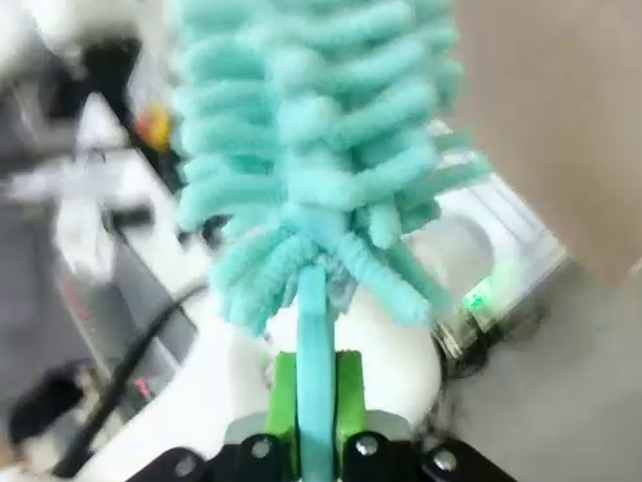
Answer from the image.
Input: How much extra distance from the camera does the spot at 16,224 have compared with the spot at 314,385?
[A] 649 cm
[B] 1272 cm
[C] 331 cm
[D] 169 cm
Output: C
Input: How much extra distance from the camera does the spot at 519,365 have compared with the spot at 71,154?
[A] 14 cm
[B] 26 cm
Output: B
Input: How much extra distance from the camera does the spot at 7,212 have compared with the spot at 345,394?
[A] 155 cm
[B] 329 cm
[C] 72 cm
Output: B
